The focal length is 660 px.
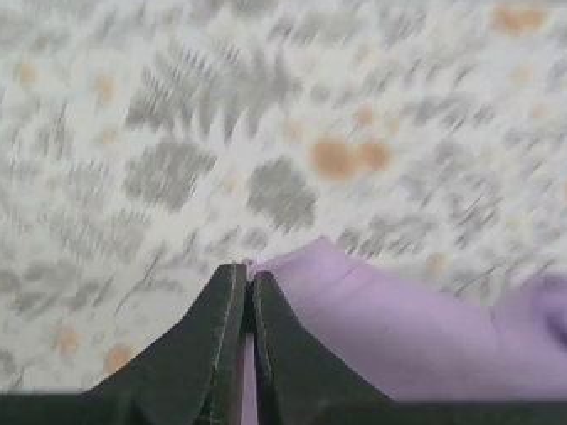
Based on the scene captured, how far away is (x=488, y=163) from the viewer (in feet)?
2.005

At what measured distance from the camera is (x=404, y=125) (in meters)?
0.592

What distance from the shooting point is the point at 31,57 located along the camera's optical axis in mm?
485

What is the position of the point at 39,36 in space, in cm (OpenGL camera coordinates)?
(-18.7, 13.6, -49.5)

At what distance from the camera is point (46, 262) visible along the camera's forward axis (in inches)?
17.07

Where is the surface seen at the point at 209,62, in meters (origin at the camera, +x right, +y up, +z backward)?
(-0.061, 0.124, -0.542)

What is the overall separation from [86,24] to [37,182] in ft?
0.470

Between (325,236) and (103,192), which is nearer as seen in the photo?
(103,192)

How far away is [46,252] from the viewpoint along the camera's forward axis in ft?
1.431

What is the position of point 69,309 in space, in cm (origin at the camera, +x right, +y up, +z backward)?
(-14.1, -6.4, -42.8)

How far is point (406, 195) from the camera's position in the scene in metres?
0.563

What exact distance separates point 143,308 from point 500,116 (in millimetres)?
392

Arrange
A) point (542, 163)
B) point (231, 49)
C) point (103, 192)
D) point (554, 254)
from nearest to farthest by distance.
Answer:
point (103, 192), point (231, 49), point (554, 254), point (542, 163)

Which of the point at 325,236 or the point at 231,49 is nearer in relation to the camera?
the point at 325,236

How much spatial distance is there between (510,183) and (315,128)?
194mm

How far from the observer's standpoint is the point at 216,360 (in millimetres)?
91

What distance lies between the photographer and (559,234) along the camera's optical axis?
0.609 metres

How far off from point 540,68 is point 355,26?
21.1cm

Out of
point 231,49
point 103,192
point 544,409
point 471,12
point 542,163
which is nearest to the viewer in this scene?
point 544,409

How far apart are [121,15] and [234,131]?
13.3 centimetres

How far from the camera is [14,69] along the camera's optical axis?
0.477 meters

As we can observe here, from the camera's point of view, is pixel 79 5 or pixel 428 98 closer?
pixel 79 5

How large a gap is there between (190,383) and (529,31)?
2.334ft
